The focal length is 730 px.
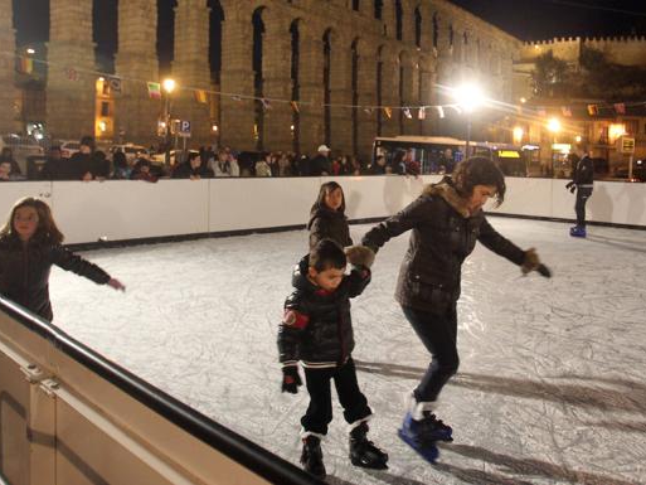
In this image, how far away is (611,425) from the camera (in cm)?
403

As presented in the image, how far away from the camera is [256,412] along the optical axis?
4138mm

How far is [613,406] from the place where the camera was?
14.2 ft

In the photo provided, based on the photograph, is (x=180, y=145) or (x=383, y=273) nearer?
(x=383, y=273)

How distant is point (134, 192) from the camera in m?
11.3

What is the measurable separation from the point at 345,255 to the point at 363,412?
0.78 meters

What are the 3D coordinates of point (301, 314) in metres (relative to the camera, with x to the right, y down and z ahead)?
(-0.09, 0.30, 3.07)

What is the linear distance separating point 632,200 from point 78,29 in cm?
1638

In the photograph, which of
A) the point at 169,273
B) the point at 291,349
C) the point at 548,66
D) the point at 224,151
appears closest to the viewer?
the point at 291,349

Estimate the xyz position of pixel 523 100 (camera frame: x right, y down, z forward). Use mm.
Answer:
(18252, -12972, 66358)

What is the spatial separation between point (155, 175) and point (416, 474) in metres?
9.17

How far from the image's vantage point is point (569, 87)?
74514 mm

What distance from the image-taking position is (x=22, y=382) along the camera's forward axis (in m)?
2.26

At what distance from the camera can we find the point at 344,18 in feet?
128

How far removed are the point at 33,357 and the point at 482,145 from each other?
32.7 meters

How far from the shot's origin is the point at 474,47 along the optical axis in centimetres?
5821

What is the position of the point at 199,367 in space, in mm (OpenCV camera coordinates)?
(-840, 849, 5008)

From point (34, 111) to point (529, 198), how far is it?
47.3 meters

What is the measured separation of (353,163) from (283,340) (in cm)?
1763

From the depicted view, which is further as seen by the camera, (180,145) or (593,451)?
(180,145)

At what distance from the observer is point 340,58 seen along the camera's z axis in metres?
39.1

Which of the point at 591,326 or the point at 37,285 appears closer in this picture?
the point at 37,285

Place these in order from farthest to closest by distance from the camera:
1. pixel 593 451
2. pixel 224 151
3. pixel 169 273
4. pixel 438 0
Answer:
1. pixel 438 0
2. pixel 224 151
3. pixel 169 273
4. pixel 593 451
